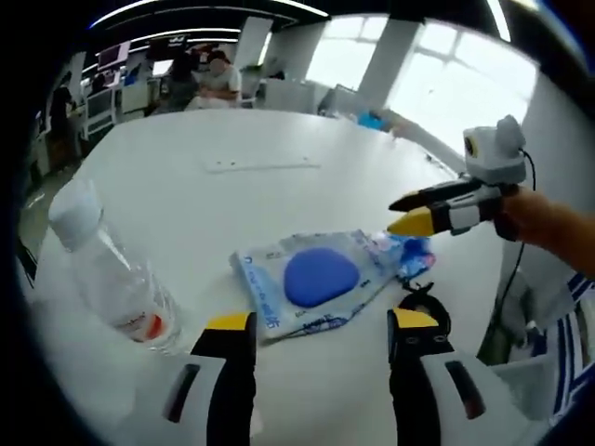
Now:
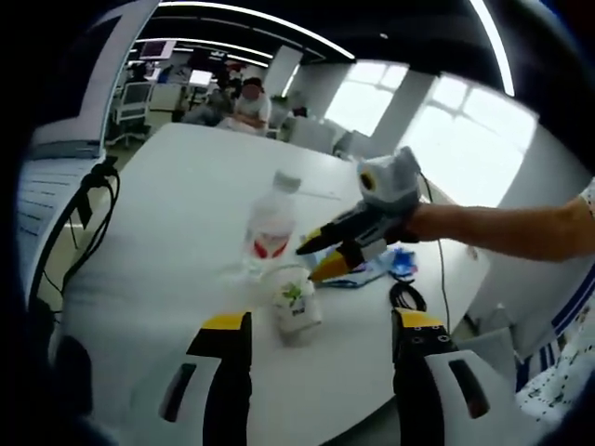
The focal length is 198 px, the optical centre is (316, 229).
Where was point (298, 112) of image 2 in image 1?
[274, 77]
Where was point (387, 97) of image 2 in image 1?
[369, 48]
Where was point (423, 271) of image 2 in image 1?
[441, 261]
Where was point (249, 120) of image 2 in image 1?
[219, 93]
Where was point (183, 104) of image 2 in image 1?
[155, 98]
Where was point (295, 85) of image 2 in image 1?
[270, 53]
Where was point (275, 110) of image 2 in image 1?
[249, 79]
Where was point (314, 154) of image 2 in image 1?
[287, 115]
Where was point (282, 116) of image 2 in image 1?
[256, 84]
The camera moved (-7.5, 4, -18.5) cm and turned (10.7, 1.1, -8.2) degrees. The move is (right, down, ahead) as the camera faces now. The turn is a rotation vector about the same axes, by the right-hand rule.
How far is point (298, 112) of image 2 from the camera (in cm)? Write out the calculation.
In image 1: (274, 77)
Lens distortion: too large to triangulate
Depth by eye ≈ 299.7 cm
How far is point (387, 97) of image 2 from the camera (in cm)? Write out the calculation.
In image 1: (369, 48)
Lens distortion: too large to triangulate
Depth by eye ≈ 281.4 cm
